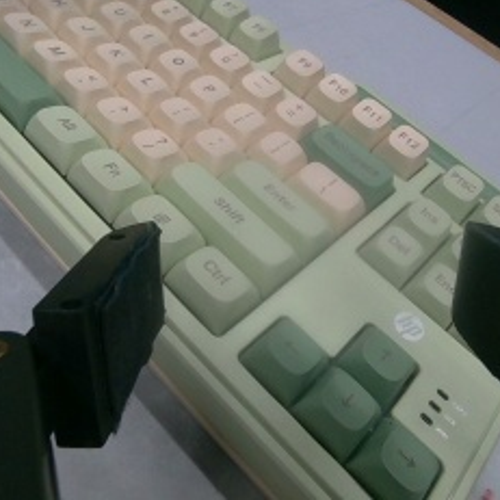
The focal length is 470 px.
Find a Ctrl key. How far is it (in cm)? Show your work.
Location: (213, 288)
Edge pixels: (184, 259), (241, 316)
Apparent size = √((241 - 184)² + (316 - 259)²) = 81 px
Real size ≈ 2.2 cm
Depth = focal length · real size / apparent size = 470 · 2.2 / 81 = 12.8 cm
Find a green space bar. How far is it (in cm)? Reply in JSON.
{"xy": [9, 83], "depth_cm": 15.4}
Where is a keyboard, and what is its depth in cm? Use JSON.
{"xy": [130, 104], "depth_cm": 16.4}
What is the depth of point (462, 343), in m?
0.15
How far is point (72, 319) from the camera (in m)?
0.07
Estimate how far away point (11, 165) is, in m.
0.14
